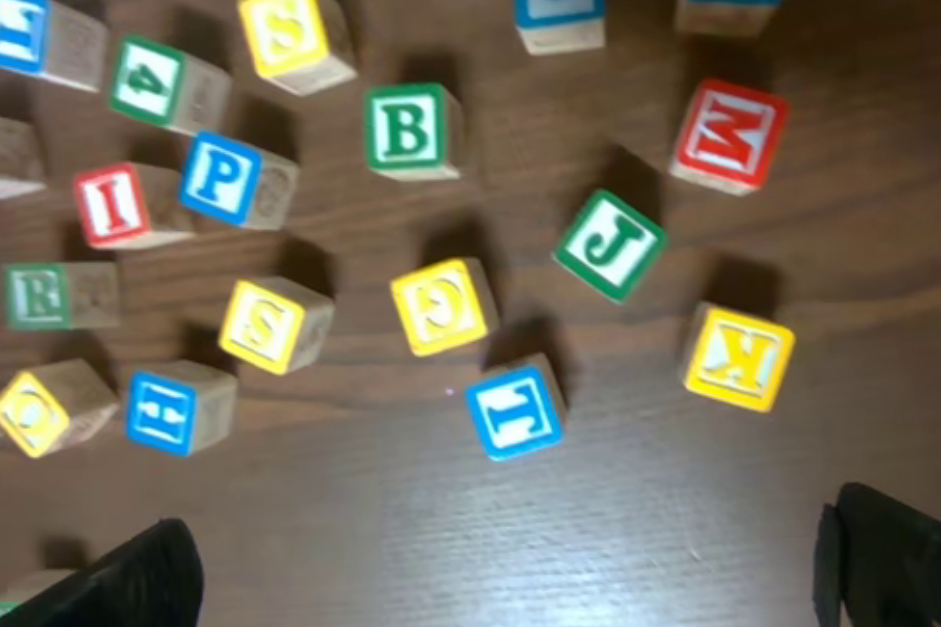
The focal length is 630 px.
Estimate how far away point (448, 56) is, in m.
0.253
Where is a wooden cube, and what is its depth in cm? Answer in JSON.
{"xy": [135, 217], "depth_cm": 25.3}
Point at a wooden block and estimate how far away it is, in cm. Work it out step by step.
Position in the image: (53, 408)
Opposite edges: (23, 372), (84, 439)
Size in the image = sqrt((84 - 23)**2 + (439 - 372)**2) = 91 px
Real size ~ 4.0 cm
Depth = focal length * real size / size in the image = 630 * 4.0 / 91 = 27.7 cm
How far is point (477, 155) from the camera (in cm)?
25.5
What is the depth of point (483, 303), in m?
0.239
